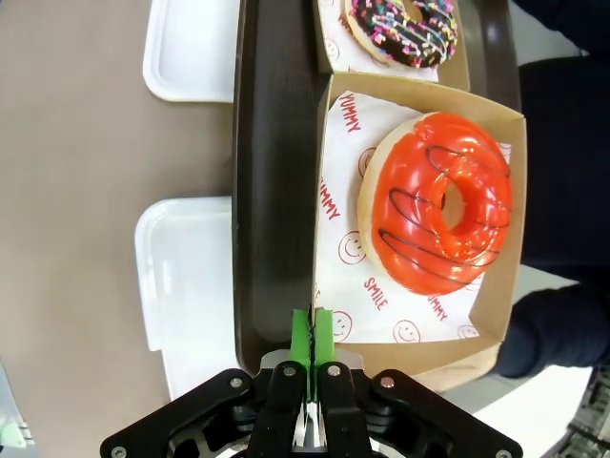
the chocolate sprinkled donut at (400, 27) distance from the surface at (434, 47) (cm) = 2.9
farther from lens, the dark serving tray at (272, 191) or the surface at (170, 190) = surface at (170, 190)
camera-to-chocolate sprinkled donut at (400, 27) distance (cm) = 19.7
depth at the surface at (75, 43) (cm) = 31.5
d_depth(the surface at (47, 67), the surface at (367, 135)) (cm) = 12.3
